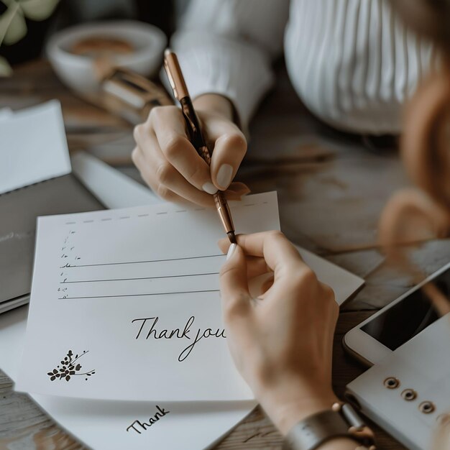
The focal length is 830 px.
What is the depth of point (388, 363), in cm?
48.5
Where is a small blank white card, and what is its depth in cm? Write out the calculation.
Position in the image: (134, 305)
Opposite edges: (16, 384), (277, 223)
Apparent span = √((277 − 16)² + (384 − 223)²) = 307 px
Real span ≈ 19.7 cm
Depth = focal length × real span / apparent span = 830 × 19.7 / 307 = 53.3 cm
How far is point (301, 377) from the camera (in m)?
0.462
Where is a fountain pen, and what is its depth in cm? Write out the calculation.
Position in the image: (195, 133)
Opposite edges: (167, 49), (234, 242)
Apparent span = √((234 − 167)² + (242 − 49)²) = 204 px
Real span ≈ 14.2 cm
Depth = focal length × real span / apparent span = 830 × 14.2 / 204 = 57.8 cm
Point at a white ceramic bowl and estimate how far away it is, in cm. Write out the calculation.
Position in the image: (85, 65)
Opposite edges: (50, 60), (165, 42)
Apparent span = √((165 − 50)² + (60 − 42)²) = 116 px
Real span ≈ 11.5 cm
Depth = focal length × real span / apparent span = 830 × 11.5 / 116 = 82.3 cm
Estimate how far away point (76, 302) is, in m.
0.538
